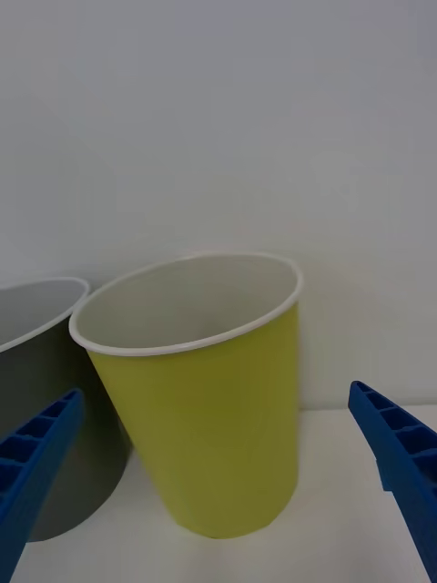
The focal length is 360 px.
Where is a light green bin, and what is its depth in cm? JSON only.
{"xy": [213, 428], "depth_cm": 27.0}
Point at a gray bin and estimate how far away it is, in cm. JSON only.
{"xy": [86, 455], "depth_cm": 36.5}
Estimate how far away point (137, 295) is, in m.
0.376
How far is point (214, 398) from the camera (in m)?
0.256
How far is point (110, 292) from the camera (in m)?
0.355
